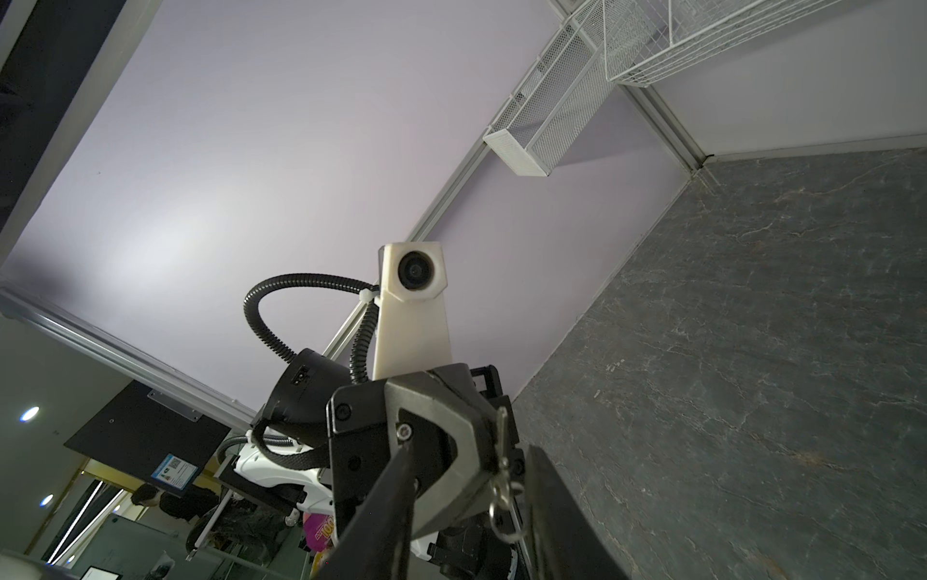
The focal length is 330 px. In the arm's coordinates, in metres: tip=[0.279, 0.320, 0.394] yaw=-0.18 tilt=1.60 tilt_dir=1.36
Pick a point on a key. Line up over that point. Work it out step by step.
Key: at (500, 436)
Spot straight below the gripper: below the picture
Error right in the picture ~ 0.005 m
Error up in the picture ~ 0.013 m
Picture right, in the arm's axes = (cos(yaw), sin(yaw)) = (cos(-0.18), sin(-0.18)) = (0.984, -0.179)
Picture up, in the arm's axes = (-sin(yaw), cos(yaw)) = (0.179, 0.984)
Move = error right * picture right + error up * picture up = 0.005 * (0.984, -0.179) + 0.013 * (0.179, 0.984) = (0.007, 0.012) m
Goal = tip + move = (0.279, 0.320) + (0.007, 0.012) = (0.286, 0.332) m
Length of the move = sqrt(0.007**2 + 0.012**2) = 0.014 m
Lined up already (within 0.02 m)? 0.014 < 0.02, so yes
